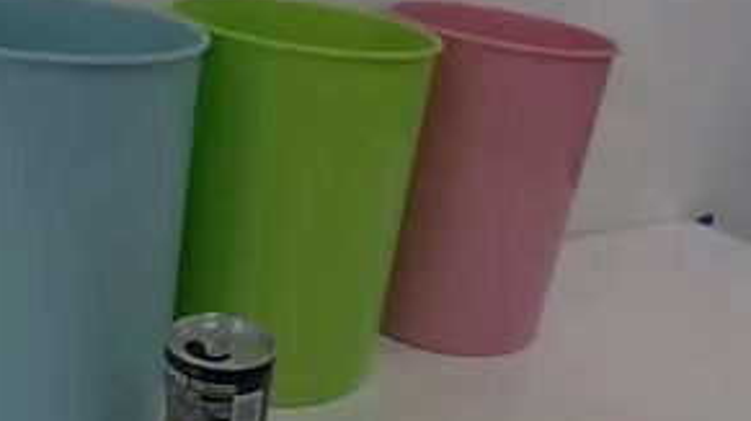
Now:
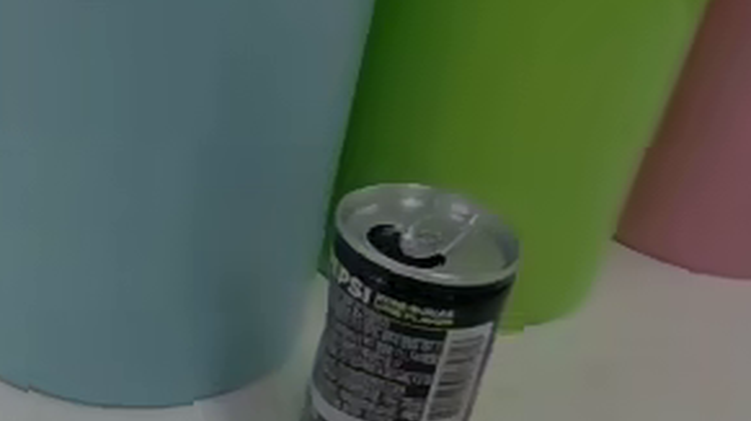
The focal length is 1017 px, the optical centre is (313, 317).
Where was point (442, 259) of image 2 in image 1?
[228, 355]
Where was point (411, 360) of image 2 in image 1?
[215, 417]
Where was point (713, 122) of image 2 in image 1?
[440, 251]
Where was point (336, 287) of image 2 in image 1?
[168, 379]
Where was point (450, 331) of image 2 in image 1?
[235, 397]
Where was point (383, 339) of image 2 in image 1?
[197, 406]
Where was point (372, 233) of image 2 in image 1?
[188, 345]
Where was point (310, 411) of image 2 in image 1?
out of view
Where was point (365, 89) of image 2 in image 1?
[189, 251]
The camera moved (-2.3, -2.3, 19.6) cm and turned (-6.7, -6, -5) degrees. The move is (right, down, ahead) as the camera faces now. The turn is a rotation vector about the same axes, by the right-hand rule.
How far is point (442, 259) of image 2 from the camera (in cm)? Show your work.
In image 1: (228, 355)
Lens distortion: small
Without the rotation = (228, 355) rotated by (6.7, 6, 5) degrees = (337, 233)
Disparity in x = 337 - 442 = -105 px
Pixels from centre = 337 - 313 = 24 px
Depth = (focal length × move right - pixels from centre × move ahead) / disparity = (1017 × (-2.3) - 24 × 19.6) / (-105) = (-2339.1 - 470.4) / (-105) = -2809.5 / (-105) = 26.8 cm
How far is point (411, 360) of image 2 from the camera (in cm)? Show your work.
In image 1: (215, 417)
Lens distortion: small
Without the rotation = (215, 417) rotated by (6.7, 6, 5) degrees = (319, 293)
Disparity in x = 319 - 411 = -92 px
Pixels from centre = 319 - 313 = 6 px
Depth = (focal length × move right - pixels from centre × move ahead) / disparity = (1017 × (-2.3) - 6 × 19.6) / (-92) = (-2339.1 - 117.6) / (-92) = -2456.7 / (-92) = 26.7 cm
